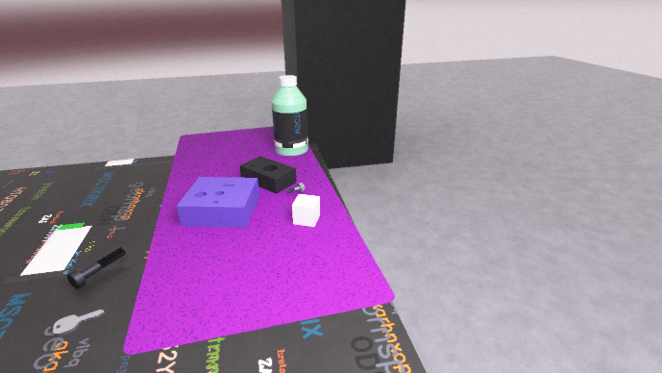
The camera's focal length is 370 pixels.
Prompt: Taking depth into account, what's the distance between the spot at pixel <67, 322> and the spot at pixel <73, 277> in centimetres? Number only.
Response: 5

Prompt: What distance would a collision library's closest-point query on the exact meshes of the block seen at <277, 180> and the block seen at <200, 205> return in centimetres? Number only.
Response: 2

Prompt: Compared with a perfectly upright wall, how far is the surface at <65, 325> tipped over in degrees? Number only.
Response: 89

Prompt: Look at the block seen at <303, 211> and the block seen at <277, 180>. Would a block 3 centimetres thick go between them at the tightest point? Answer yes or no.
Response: Yes.

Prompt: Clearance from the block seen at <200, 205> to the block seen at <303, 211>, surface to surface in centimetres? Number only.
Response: 6

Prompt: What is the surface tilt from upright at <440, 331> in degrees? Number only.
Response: 90

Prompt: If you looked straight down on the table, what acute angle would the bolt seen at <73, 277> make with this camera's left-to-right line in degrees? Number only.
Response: 61

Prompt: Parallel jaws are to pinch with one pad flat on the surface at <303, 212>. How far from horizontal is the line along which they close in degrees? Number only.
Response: 0

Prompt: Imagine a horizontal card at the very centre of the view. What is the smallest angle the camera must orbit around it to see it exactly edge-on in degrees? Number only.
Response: 29

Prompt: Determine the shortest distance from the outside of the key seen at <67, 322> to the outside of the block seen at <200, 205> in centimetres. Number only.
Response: 14

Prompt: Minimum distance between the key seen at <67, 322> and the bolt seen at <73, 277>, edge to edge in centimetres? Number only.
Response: 4

